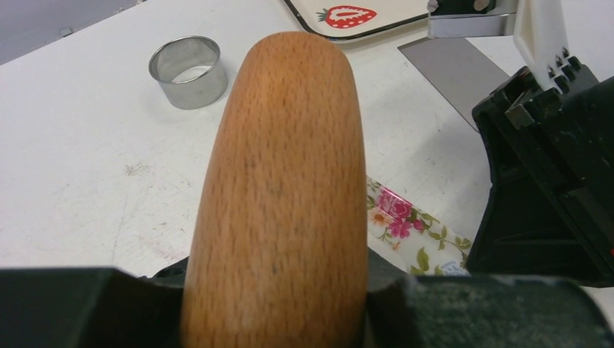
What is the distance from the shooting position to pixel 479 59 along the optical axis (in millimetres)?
326

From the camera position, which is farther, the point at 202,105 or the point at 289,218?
the point at 202,105

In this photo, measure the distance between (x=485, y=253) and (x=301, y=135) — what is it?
0.576 ft

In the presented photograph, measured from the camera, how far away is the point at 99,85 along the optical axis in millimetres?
348

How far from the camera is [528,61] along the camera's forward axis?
0.130 meters

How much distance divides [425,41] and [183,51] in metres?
0.259

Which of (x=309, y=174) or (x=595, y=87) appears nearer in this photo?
(x=309, y=174)

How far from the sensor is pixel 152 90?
337 mm

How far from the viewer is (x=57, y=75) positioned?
363 millimetres

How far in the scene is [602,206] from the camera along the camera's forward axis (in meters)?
0.124

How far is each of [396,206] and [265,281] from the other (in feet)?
0.674

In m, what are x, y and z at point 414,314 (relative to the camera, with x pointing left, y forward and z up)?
(-0.011, 0.032, -0.014)

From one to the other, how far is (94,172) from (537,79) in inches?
12.91

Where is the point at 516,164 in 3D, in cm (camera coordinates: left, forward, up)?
(-10.0, 15.1, 0.4)

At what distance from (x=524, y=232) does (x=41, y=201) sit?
0.361 m

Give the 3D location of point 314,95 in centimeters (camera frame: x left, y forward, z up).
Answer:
(-0.2, 7.2, 1.8)

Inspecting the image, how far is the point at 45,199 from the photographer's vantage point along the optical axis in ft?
0.899

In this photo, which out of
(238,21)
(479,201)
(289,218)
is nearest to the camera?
(289,218)

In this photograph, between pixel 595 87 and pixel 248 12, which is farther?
pixel 248 12

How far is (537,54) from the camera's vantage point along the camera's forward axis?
128 mm

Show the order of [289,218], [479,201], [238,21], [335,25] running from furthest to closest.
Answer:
1. [238,21]
2. [335,25]
3. [479,201]
4. [289,218]

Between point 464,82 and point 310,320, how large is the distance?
0.322 meters

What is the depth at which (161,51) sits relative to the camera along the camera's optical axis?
0.316m
